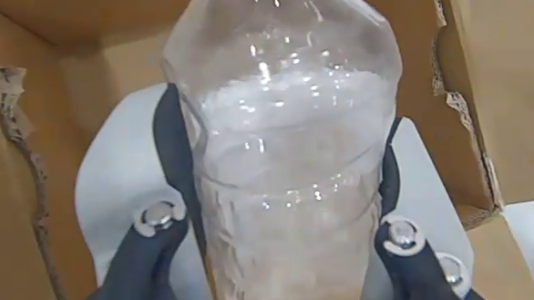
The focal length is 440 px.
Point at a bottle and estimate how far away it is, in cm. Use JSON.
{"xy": [285, 69], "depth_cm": 10.6}
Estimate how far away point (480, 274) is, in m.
0.295
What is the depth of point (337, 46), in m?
0.108
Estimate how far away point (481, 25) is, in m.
0.306
